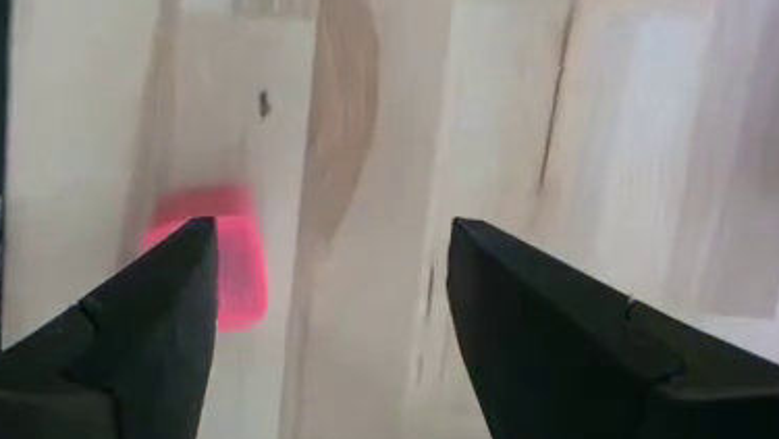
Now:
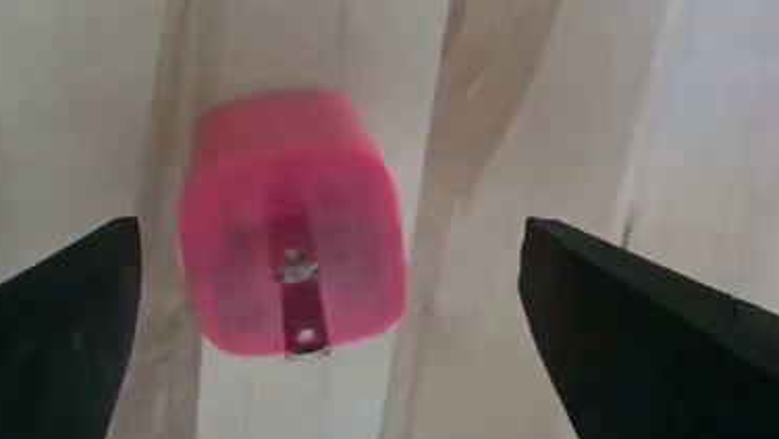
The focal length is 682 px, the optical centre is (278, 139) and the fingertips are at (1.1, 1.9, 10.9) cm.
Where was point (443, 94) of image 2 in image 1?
[306, 186]
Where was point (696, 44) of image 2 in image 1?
[459, 156]
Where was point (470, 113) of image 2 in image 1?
[324, 197]
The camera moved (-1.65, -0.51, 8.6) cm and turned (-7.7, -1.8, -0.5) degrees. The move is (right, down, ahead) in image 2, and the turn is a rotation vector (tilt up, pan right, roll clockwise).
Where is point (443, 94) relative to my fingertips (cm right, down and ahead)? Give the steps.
Same point in image 1: (306, 186)
Lens distortion: small
Corrected for the turn = (306, 186) rotated by (7.7, 1.8, 0.5) degrees = (328, 95)
Parallax in x = 328 - 443 = -115 px
Pixels from centre = 328 - 278 = 50 px
Depth = (focal length * move right - pixels from centre * move ahead) / parallax = (682 * (-1.65) - 50 * 8.6) / (-115) = (-1125.3 - 430) / (-115) = -1555.3 / (-115) = 13.5 cm
Right of the camera = (x - centre x) * depth / focal length = (443 - 278) * 13.5 / 682 = 3.3 cm
Down from the camera = (y - centre y) * depth / focal length = (94 - 139) * 13.5 / 682 = -0.9 cm
Offset = (right, down, depth) - fingertips = (3.3, -0.9, 13.5) - (1.1, 1.9, 10.9) = (2.2, -2.8, 2.6) cm
Between the fingers? no
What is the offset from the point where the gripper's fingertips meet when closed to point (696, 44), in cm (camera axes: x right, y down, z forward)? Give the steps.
Same point in image 1: (459, 156)
Lens distortion: small
Corrected for the turn = (459, 156) rotated by (7.7, 1.8, 0.5) degrees = (483, 65)
Parallax in x = 483 - 696 = -213 px
Pixels from centre = 483 - 278 = 205 px
Depth = (focal length * move right - pixels from centre * move ahead) / parallax = (682 * (-1.65) - 205 * 8.6) / (-213) = (-1125.3 - 1763) / (-213) = -2888.3 / (-213) = 13.6 cm
Right of the camera = (x - centre x) * depth / focal length = (696 - 278) * 13.6 / 682 = 8.3 cm
Down from the camera = (y - centre y) * depth / focal length = (44 - 139) * 13.6 / 682 = -1.9 cm
Offset = (right, down, depth) - fingertips = (8.3, -1.9, 13.6) - (1.1, 1.9, 10.9) = (7.2, -3.8, 2.7) cm
Between the fingers? no
